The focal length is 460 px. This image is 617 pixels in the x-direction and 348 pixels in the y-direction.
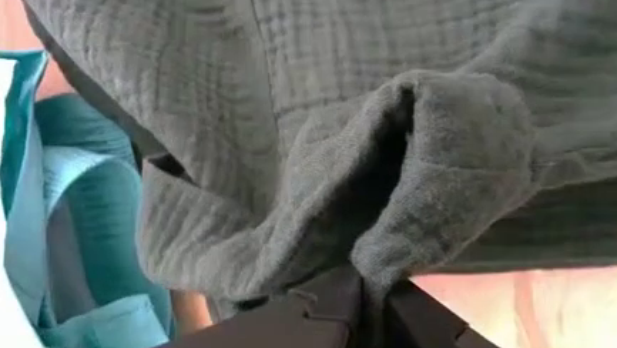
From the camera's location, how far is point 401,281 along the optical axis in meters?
0.092

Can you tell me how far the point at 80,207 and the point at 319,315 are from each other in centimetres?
16.0

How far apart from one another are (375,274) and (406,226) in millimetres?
12

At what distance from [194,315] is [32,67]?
0.126m

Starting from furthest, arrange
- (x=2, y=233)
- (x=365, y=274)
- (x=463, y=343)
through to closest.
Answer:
1. (x=2, y=233)
2. (x=365, y=274)
3. (x=463, y=343)

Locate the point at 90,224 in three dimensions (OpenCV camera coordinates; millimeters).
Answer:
(-92, 22, 196)

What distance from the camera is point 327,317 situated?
2.63 inches

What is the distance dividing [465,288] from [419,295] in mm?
106

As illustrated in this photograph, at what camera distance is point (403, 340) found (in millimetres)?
71

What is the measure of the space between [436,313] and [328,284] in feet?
0.066

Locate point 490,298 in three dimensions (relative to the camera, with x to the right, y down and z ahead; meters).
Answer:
(0.072, 0.049, 0.176)

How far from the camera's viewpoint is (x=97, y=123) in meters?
0.203

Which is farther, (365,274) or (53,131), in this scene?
(53,131)

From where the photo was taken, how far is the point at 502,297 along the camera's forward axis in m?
0.175

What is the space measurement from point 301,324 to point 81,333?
0.146 meters

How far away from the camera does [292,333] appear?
60 mm

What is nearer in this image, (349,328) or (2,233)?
(349,328)

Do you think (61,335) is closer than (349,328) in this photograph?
No

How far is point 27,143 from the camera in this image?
0.552 ft

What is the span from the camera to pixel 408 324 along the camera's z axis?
0.238ft

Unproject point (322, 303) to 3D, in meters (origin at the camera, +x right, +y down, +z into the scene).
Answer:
(0.002, 0.021, 0.074)

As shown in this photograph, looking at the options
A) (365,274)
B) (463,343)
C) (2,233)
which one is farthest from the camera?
(2,233)

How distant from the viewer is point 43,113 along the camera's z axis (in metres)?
0.203
